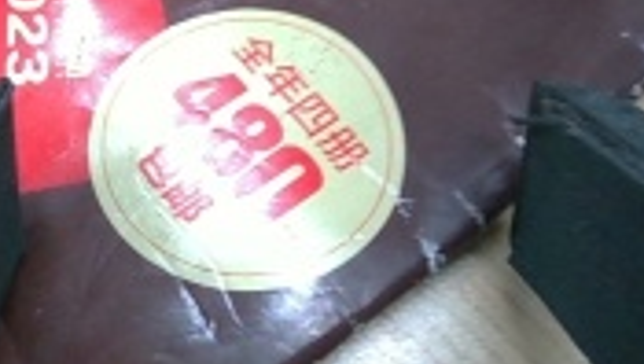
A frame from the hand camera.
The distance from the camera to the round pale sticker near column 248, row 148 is 4 inches.
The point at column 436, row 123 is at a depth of 5 inches.
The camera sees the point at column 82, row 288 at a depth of 4 inches.
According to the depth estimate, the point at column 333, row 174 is 4 inches from the camera.
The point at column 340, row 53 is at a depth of 5 inches.
